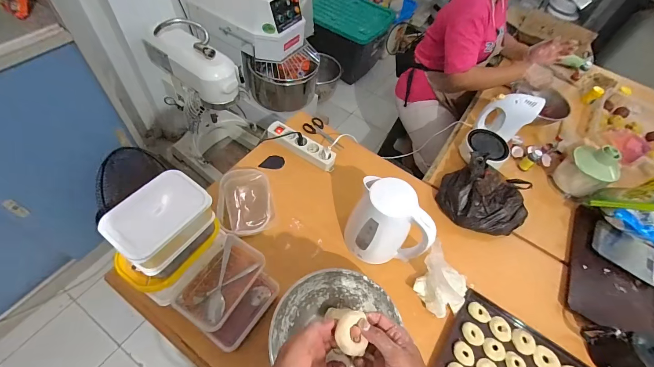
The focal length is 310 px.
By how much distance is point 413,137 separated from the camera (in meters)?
1.435

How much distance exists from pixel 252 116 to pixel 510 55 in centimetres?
124.4

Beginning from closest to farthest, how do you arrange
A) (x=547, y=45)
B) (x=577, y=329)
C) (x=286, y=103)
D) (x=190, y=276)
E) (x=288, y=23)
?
(x=190, y=276) → (x=577, y=329) → (x=547, y=45) → (x=288, y=23) → (x=286, y=103)

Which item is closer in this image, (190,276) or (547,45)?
(190,276)

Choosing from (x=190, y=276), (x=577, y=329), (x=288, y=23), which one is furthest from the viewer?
(x=288, y=23)

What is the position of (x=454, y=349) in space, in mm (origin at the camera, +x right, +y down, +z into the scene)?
(288, 374, 690)

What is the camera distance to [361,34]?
6.379ft

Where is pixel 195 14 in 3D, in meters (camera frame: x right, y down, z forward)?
(-0.621, -0.798, 1.445)

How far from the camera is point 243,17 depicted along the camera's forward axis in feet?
4.416

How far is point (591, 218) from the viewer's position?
913mm

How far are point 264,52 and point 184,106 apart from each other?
0.434m

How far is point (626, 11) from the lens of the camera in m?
1.723

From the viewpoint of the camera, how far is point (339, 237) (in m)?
0.813

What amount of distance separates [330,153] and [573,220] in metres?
0.739

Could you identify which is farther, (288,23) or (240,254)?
(288,23)

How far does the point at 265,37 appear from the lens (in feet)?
4.441

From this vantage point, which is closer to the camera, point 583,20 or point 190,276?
point 190,276

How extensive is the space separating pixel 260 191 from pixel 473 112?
83.9 centimetres

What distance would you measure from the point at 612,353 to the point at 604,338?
30 millimetres

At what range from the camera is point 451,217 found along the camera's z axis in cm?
85.8

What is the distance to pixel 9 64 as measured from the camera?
0.815 m

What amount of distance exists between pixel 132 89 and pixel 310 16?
42.66 inches

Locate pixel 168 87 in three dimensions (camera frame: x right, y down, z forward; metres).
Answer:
(-0.743, -0.454, 1.440)
